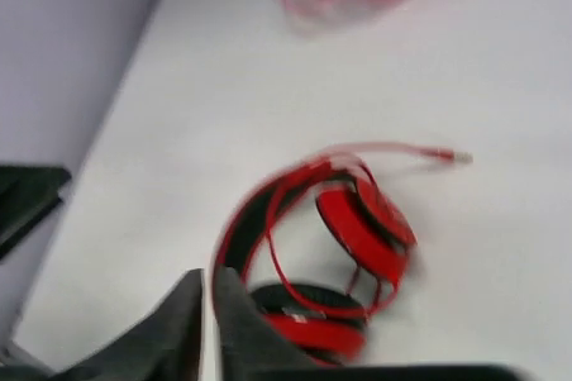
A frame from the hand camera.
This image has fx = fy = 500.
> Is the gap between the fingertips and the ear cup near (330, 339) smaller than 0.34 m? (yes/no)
yes
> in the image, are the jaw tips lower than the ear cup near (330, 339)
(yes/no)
no
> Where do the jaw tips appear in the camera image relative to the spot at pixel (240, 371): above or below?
above
